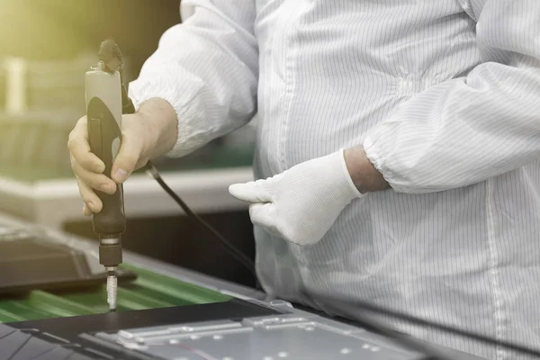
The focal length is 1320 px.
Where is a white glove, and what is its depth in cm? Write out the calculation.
Position in the image: (301, 199)
Opposite edges: (249, 213), (353, 184)
Size in the image = √((353 − 249)² + (213 − 184)²) = 108 px
True size ≈ 11.6 cm
Depth = focal length × true size ÷ size in the image = 1320 × 11.6 ÷ 108 = 141.8 cm
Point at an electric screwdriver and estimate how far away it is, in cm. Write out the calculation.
Position in the image: (106, 150)
Opposite edges: (106, 40), (112, 310)
Size in the image = √((112 − 106)² + (310 − 40)²) = 270 px
True size ≈ 28.0 cm
Depth = focal length × true size ÷ size in the image = 1320 × 28.0 ÷ 270 = 136.9 cm
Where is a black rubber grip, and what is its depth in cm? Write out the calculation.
Position in the image: (104, 153)
Opposite edges: (99, 99), (112, 234)
Size in the image = √((112 − 99)² + (234 − 99)²) = 136 px
True size ≈ 14.2 cm
Depth = focal length × true size ÷ size in the image = 1320 × 14.2 ÷ 136 = 137.8 cm
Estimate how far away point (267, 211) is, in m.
1.446
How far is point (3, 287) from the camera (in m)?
1.544
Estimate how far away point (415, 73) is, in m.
1.429
